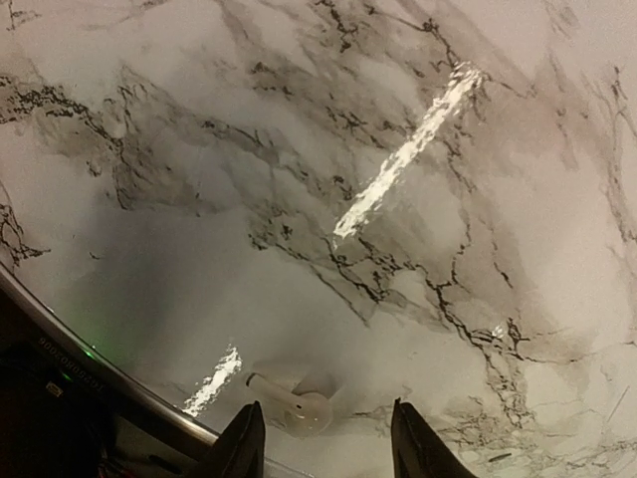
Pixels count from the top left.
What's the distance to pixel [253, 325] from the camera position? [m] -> around 0.106m
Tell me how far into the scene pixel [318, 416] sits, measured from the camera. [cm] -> around 11.7cm
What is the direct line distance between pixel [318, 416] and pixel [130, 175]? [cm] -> around 10.8cm
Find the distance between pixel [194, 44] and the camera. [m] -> around 0.083m
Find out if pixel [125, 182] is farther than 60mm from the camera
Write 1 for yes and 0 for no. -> 1
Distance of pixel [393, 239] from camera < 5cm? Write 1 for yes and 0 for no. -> 0
